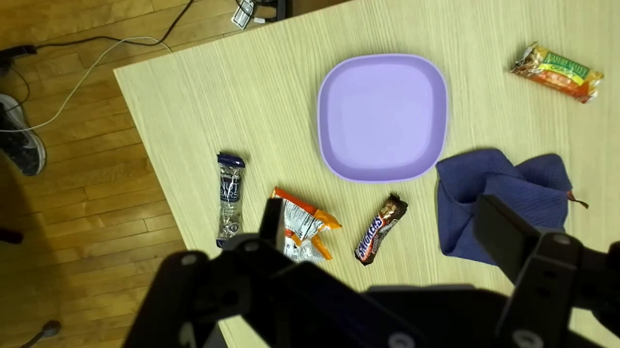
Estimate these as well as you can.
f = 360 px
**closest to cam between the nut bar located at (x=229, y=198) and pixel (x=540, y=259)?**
pixel (x=540, y=259)

